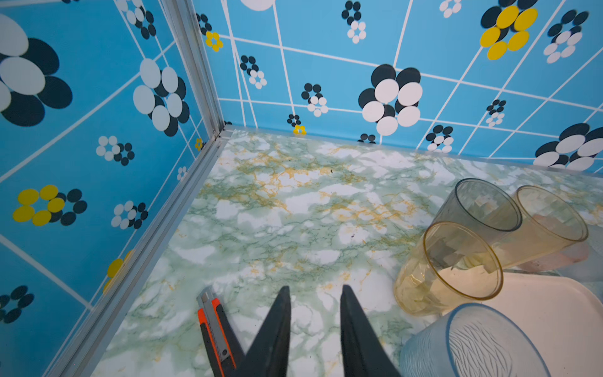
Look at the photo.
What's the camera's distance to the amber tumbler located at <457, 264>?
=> 286 mm
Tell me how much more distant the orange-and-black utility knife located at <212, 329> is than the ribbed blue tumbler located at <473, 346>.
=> 44 mm
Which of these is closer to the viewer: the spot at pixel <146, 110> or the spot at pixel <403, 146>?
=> The spot at pixel <146, 110>
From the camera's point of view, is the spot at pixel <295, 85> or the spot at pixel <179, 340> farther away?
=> The spot at pixel <295, 85>
